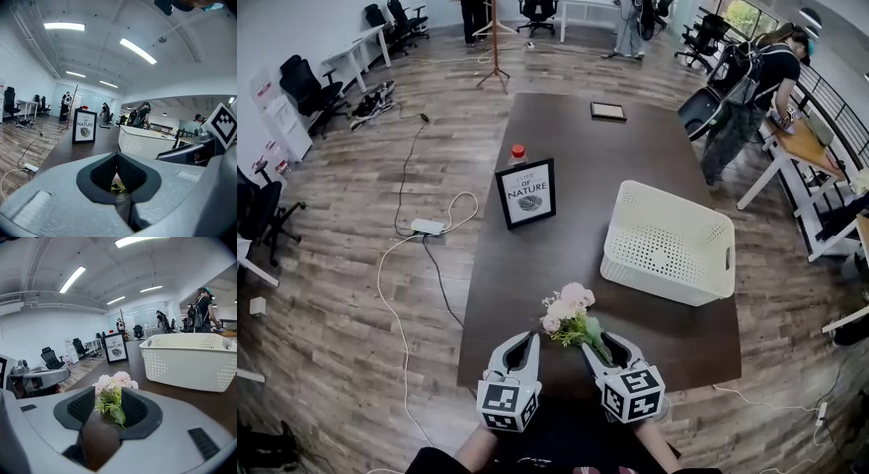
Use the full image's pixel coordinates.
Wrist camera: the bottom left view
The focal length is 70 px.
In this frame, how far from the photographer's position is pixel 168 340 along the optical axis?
362mm

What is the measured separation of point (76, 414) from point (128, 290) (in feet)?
18.485

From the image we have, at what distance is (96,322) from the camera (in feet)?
14.999

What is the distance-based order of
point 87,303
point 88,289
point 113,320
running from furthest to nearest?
point 113,320, point 87,303, point 88,289

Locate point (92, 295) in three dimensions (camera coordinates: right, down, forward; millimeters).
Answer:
(-1487, -3788, 3335)

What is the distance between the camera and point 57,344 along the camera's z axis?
2.416m

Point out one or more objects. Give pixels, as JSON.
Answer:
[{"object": "basket", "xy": [193, 359]}]

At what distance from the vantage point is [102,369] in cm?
44.6

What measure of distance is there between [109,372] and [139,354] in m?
0.279

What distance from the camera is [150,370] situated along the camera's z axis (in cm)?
24.7

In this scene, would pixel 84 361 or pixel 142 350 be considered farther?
pixel 84 361

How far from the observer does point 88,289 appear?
270.3 cm

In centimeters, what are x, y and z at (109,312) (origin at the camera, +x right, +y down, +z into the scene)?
(-61.6, -344.2, 505.7)

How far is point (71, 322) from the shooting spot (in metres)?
2.983

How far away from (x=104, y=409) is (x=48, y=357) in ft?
9.257

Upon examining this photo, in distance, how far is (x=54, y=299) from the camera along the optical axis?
1.804m

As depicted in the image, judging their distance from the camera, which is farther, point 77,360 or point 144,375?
point 77,360

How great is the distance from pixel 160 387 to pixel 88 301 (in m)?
5.266
